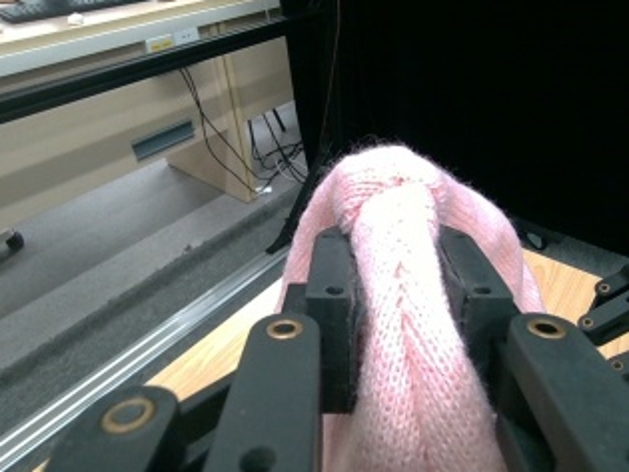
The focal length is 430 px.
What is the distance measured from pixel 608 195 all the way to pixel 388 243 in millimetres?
1260

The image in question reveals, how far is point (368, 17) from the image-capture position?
4.207ft

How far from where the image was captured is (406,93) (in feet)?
4.40

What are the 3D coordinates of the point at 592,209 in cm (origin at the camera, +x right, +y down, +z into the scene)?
(76.8, -7.5, 113.9)

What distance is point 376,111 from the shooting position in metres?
1.46

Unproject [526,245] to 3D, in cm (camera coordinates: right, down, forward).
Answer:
(67.3, 2.8, 132.6)

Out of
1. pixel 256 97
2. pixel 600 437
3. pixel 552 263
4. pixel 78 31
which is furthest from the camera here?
pixel 256 97

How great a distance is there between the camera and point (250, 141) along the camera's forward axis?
1.63 meters

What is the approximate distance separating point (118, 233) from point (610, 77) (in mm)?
1595

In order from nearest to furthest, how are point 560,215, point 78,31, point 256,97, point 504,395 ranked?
point 504,395 → point 78,31 → point 560,215 → point 256,97

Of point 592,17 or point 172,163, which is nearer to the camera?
point 592,17

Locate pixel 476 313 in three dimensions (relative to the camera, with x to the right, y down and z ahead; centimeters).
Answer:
(3.0, 1.4, 7.8)

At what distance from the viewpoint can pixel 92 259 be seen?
1.52 meters

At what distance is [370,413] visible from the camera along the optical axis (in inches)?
3.09

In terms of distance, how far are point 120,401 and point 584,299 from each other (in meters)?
0.52

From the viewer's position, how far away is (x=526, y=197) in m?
1.25

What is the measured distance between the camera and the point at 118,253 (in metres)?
1.54

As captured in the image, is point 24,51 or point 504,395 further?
point 24,51

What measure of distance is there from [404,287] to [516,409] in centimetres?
2.9

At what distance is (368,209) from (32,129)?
1.26 meters

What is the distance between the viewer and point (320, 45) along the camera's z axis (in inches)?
49.75

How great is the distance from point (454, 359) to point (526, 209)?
135.4 centimetres
